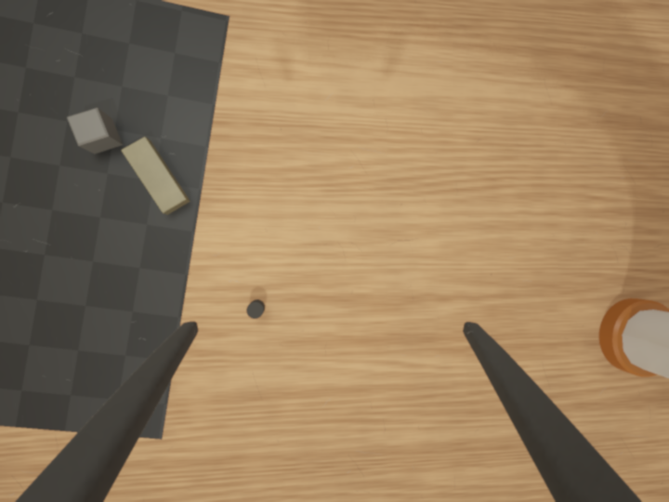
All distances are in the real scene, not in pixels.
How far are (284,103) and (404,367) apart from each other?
0.32 m

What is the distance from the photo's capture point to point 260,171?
0.36 metres

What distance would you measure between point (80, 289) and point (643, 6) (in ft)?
2.38

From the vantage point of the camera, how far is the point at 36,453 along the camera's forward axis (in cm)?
33.1

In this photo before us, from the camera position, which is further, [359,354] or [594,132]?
[594,132]

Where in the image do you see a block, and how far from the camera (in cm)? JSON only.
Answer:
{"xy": [155, 176], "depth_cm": 33.1}

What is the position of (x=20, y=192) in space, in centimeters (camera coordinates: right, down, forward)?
(-31.0, -5.7, 33.0)

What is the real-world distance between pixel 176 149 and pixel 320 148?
150mm

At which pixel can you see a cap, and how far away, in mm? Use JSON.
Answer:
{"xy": [255, 309], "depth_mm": 337}

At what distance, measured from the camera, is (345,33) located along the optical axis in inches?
14.49

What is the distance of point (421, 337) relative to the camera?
0.38 metres

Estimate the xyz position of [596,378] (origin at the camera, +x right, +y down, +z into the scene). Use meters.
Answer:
(0.315, 0.154, 0.402)

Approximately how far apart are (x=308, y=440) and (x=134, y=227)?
0.29 m

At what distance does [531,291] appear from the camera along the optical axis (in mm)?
393

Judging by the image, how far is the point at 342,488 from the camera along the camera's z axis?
14.42 inches

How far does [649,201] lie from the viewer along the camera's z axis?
1.350 ft

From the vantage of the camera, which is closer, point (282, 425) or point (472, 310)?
point (282, 425)

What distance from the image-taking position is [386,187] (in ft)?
1.22
